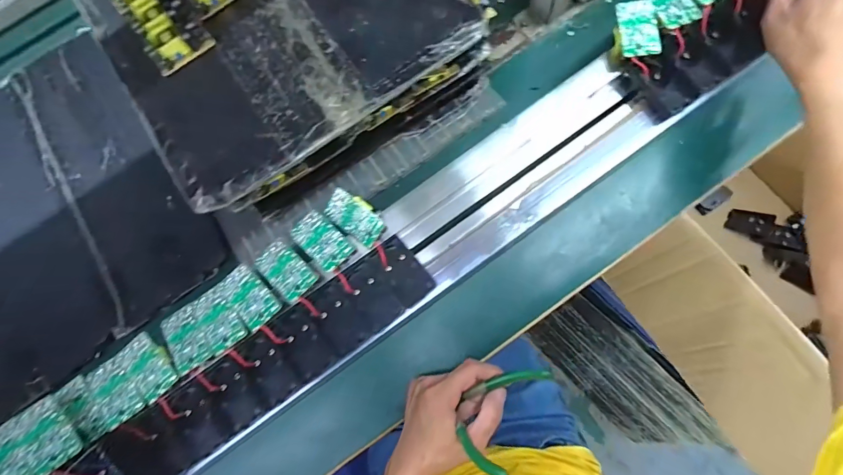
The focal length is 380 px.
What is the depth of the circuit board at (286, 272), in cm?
38.3
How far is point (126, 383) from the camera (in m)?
0.370
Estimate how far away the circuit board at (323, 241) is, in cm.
38.7
